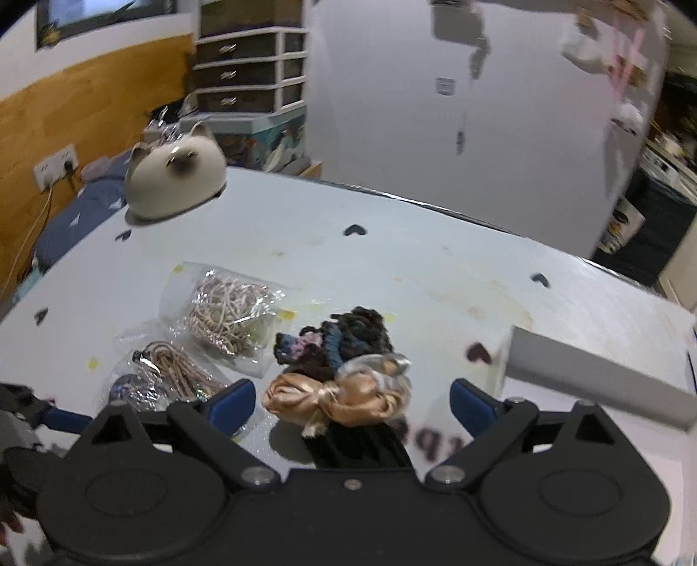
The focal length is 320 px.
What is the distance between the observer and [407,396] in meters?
0.218

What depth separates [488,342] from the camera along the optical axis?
308 millimetres

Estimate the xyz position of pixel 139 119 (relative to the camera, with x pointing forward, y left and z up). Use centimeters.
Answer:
(86.6, 81.0, 68.6)

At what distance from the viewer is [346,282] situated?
0.355 meters

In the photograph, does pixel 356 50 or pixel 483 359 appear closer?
pixel 483 359

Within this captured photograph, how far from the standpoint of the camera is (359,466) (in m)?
0.186

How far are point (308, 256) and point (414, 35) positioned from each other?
0.865 meters

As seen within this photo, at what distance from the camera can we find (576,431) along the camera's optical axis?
2.51 inches

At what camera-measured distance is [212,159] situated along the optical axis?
441 millimetres

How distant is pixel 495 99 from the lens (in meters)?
0.781

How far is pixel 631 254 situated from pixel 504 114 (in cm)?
74.1

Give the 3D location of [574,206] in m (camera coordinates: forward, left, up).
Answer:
(0.888, -0.750, 0.330)

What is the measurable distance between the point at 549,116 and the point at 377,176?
64.8 centimetres

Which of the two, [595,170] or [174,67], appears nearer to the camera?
[595,170]

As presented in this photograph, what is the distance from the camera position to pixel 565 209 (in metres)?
0.912

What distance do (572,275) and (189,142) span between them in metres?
0.608

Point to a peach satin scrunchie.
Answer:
(335, 398)

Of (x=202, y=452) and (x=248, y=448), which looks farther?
(x=248, y=448)
